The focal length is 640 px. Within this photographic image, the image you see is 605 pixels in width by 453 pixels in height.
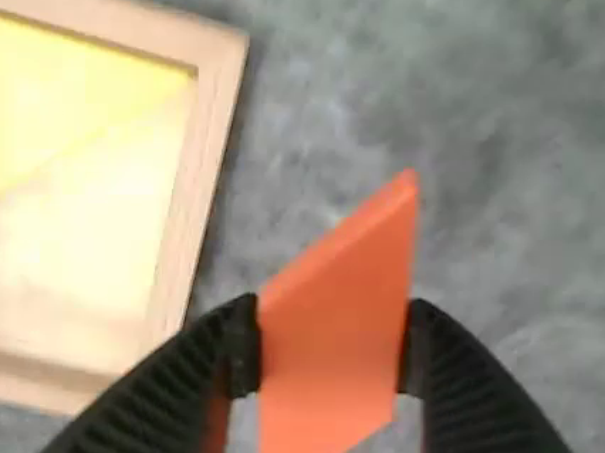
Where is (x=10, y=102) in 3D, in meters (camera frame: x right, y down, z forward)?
(-0.070, -0.030, 0.157)

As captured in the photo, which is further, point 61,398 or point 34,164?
point 61,398

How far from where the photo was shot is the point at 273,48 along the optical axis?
0.522 ft

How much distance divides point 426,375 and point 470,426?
0.043 feet

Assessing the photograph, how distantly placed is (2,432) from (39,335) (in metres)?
0.043

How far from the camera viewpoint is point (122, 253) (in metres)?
0.182

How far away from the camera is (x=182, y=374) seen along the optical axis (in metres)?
0.103

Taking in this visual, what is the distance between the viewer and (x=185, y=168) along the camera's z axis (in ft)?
0.536

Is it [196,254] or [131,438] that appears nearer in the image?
[131,438]

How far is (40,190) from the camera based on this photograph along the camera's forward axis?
17.5 centimetres

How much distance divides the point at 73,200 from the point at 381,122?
85 millimetres

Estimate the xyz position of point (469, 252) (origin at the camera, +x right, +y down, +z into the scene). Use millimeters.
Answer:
(47, 7, 180)

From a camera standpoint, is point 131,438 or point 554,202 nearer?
point 131,438

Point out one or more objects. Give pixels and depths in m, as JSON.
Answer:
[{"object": "flat orange parallelogram", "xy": [334, 333], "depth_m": 0.116}]

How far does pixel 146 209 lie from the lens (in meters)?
0.176

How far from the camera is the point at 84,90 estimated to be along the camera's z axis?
155 millimetres

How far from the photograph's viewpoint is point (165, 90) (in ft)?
0.507

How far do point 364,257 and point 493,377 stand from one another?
0.028 meters
